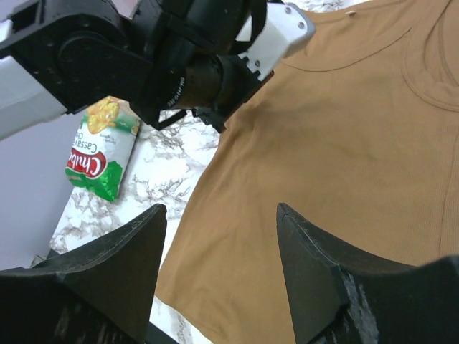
### How far am I from the clothing, measured at the fingertips?
25.5 centimetres.

